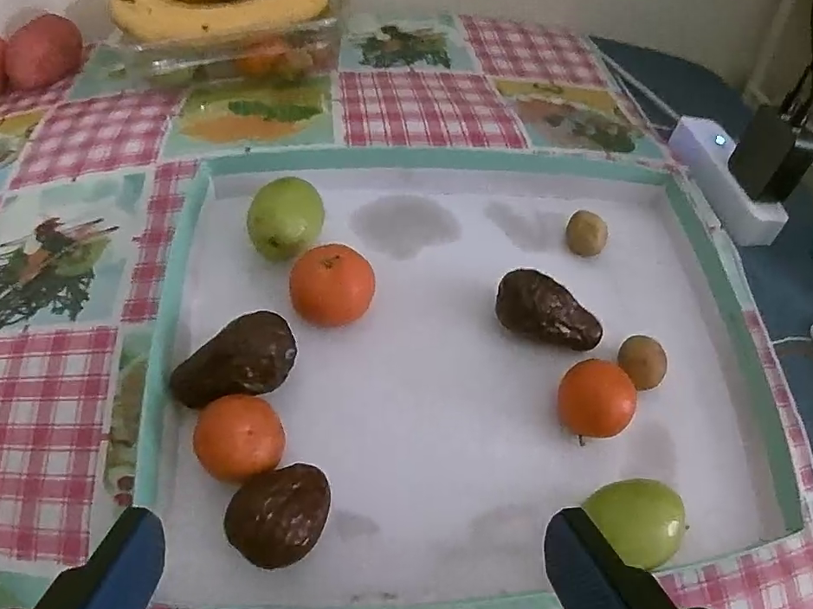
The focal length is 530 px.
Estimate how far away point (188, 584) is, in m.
0.194
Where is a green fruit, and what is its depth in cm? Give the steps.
Location: (283, 214)
Endpoints: (251, 241), (318, 193)
Size in pixels = sqrt((318 - 251)^2 + (241 - 193)^2) = 82 px
Real size: about 4.1 cm
Depth = focal length * real size / size in pixels = 530 * 4.1 / 82 = 26.5 cm
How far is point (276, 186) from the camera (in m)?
0.251
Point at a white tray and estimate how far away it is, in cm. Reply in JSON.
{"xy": [422, 410], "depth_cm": 23.0}
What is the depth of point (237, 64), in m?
0.356
